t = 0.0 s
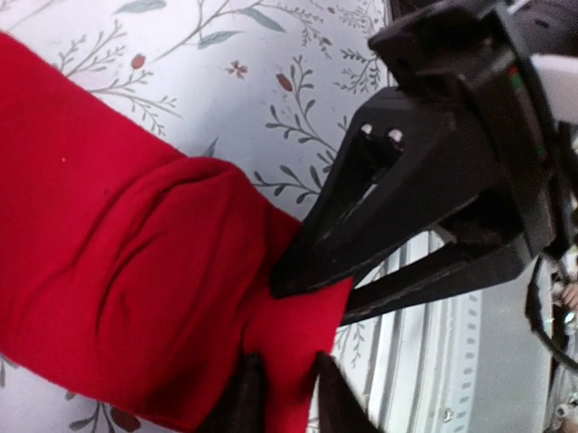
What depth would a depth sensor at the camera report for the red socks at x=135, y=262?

0.078 m

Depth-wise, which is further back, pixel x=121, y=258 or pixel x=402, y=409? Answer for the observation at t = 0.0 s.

Pixel x=402, y=409

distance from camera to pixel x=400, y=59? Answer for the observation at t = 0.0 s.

0.093 m

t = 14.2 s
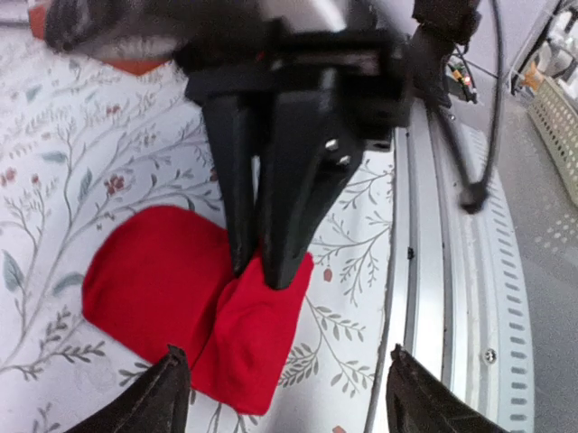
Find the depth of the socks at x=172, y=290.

0.139 m

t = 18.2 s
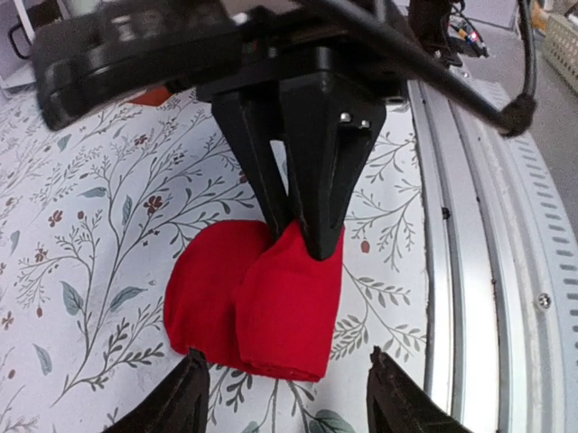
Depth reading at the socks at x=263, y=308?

0.118 m

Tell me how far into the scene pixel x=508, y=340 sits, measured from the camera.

0.128 m

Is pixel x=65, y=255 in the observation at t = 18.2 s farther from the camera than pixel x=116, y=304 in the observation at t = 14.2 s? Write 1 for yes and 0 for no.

1

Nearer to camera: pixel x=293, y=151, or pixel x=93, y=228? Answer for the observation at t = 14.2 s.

Pixel x=293, y=151

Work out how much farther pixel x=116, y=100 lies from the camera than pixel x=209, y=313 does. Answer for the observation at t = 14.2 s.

0.096 m

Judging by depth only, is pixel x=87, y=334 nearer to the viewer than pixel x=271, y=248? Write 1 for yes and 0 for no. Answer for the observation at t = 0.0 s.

1

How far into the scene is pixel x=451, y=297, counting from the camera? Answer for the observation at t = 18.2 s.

0.150 m

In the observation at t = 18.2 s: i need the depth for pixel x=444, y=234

0.175 m

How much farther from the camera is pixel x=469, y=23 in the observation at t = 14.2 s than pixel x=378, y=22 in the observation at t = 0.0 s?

0.053 m

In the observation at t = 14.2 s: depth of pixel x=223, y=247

0.159 m

